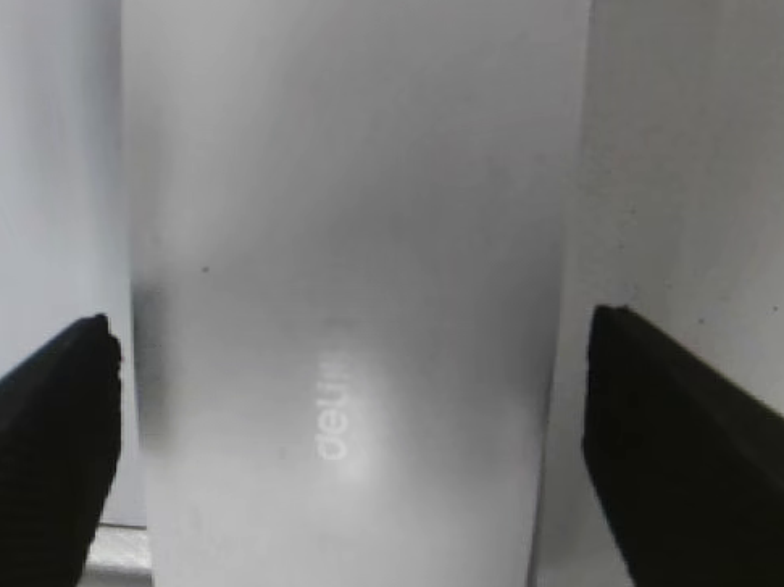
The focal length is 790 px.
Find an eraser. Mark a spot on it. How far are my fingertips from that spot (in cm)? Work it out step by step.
Where the fingertips would meet: pixel (349, 363), depth ~ 12.1 cm
Eraser: pixel (346, 260), depth ~ 10.9 cm
Forward = object depth - fingertip depth = 10.9 - 12.1 = -1.2 cm
Right of the fingertips ~ 0.0 cm
Down from the fingertips ~ -1.7 cm
Total distance = sqrt(forward**2 + right**2 + down**2) = sqrt((-1.2)**2 + 0.0**2 + (-1.7)**2) = 2.1 cm
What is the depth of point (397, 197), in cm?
10.7
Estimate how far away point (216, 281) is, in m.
0.110
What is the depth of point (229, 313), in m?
0.111
